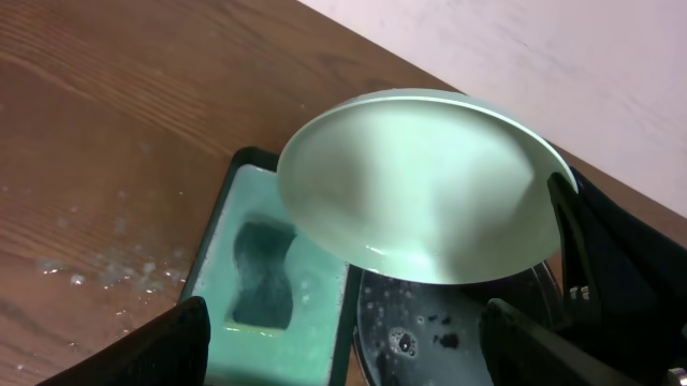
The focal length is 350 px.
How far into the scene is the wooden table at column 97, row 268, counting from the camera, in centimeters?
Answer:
36 centimeters.
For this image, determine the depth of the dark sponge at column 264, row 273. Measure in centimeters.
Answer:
41 centimeters.
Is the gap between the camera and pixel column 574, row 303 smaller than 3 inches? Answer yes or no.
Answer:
No.
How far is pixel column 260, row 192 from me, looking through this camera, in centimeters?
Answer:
45 centimeters.
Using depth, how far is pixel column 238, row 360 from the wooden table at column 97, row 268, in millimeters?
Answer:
176 millimeters.
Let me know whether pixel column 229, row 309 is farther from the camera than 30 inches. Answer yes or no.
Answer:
No.
